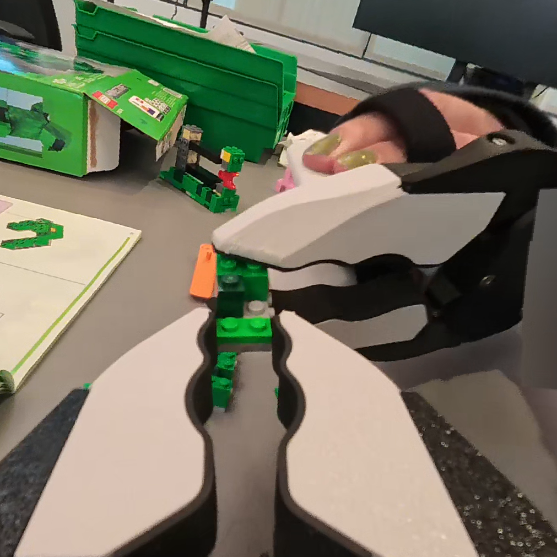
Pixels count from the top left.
(1) What distance separates the spot at (451, 448) from the camera? [m] Round it.
Solution: 0.08
(2) Could you tell me how far apart the spot at (52, 318) and the spot at (352, 75) really are? [m] Round it.
Solution: 4.01
(3) Find the distance between the spot at (377, 433) and the spot at (48, 442). [m] Round it.
Solution: 0.06
(4) Which is closer to where the photo was taken from, the spot at (377, 433) or the spot at (352, 75)?
Solution: spot at (377, 433)
(5) What is the true 3D distance from the spot at (50, 189) to the spot at (451, 448)? [m] Round it.
Solution: 0.42
(6) Can you tell how far the spot at (48, 442) is from the camera? [m] Round it.
Solution: 0.07
